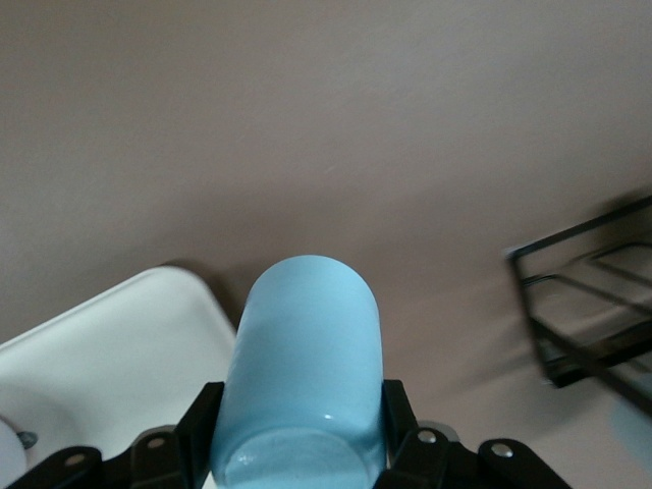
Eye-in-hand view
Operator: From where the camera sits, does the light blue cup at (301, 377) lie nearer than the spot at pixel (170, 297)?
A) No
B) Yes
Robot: B
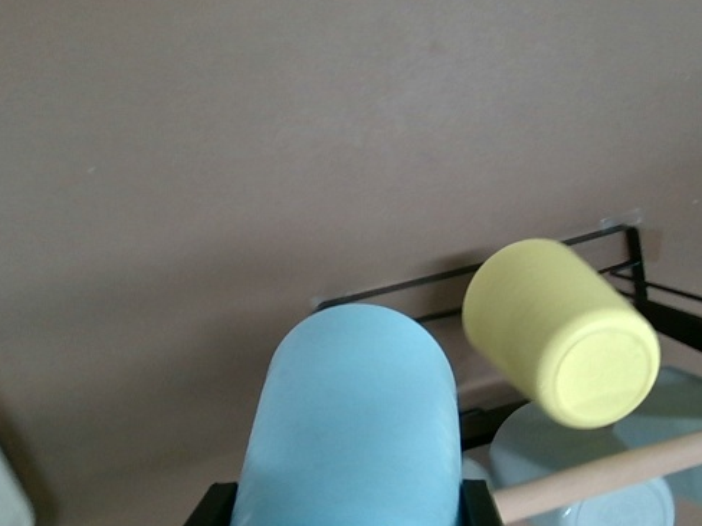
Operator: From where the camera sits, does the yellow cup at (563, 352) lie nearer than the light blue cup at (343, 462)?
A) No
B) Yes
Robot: A
